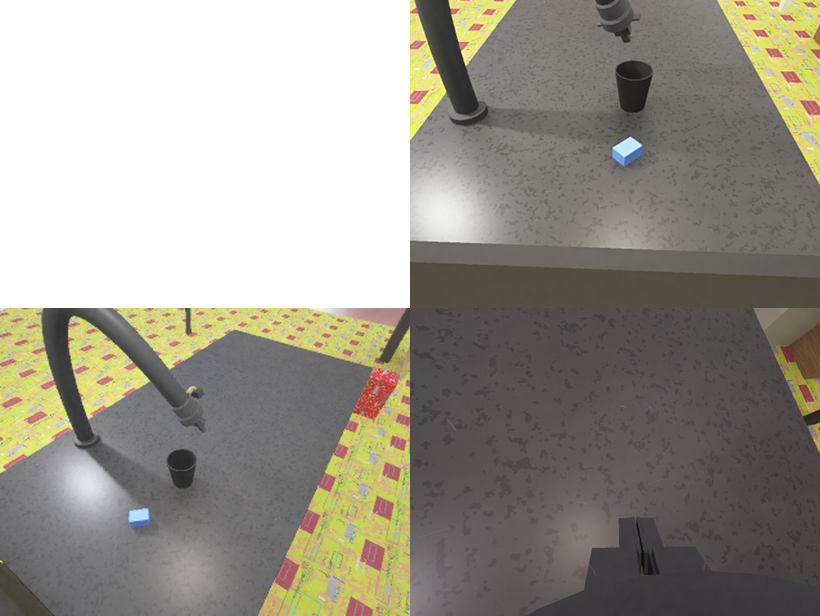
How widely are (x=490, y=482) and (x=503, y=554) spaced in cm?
7.0

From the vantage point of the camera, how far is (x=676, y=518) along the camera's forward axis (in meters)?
0.23

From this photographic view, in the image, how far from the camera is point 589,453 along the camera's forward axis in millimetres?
223

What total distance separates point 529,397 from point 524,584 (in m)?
0.20

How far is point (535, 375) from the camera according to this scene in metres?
0.23

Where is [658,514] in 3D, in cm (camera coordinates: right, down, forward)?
(5.1, 6.2, 22.5)

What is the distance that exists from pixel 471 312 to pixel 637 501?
12.01 inches

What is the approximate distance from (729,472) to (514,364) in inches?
12.37

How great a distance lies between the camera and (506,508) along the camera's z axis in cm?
18.8

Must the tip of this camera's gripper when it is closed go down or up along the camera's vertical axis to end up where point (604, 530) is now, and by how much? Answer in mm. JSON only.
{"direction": "down", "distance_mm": 38}

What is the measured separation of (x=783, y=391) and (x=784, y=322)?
155.4cm

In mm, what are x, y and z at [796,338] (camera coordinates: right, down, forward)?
(1466, -993, 1527)

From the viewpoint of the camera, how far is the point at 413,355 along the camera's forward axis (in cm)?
20.2

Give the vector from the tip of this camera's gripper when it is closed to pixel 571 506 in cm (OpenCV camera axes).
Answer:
(-5.9, 1.1, 9.4)

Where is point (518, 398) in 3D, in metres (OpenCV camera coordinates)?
(-0.111, -0.074, 0.218)

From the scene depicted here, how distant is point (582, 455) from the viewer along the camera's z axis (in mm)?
220

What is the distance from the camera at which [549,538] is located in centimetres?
19.1

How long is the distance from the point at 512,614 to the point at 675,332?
1.378ft

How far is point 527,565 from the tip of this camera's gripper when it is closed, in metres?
0.14

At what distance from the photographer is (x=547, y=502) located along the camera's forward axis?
0.652 feet

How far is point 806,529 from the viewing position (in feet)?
0.90
